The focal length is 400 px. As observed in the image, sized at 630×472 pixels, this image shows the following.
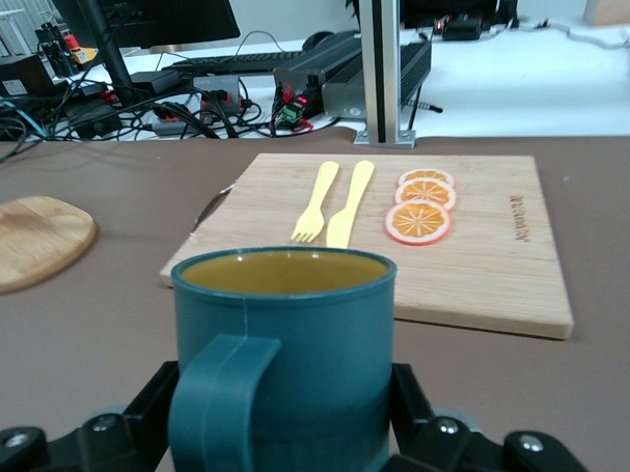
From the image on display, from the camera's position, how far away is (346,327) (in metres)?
0.113

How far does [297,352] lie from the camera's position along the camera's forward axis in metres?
0.109

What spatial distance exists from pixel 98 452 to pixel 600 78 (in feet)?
2.714

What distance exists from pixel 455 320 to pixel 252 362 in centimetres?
22.4

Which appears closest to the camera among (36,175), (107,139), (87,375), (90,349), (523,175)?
(87,375)

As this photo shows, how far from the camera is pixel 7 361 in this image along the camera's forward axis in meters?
0.325

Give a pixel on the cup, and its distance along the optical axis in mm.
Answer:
(283, 371), 110 mm

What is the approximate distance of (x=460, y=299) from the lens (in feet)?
0.960

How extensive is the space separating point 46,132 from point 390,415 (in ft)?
2.928

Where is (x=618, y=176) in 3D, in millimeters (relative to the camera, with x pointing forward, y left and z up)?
(414, -312, 61)

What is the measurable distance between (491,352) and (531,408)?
4.3cm

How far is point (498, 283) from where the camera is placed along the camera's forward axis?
0.982ft

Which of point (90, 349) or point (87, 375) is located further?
point (90, 349)

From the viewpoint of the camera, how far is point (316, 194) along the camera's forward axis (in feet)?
1.379

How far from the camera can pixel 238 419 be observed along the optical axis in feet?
0.299

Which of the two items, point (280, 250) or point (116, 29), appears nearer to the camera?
point (280, 250)

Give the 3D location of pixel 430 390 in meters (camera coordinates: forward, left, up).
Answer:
(0.256, -0.074, -0.099)

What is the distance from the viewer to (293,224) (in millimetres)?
397
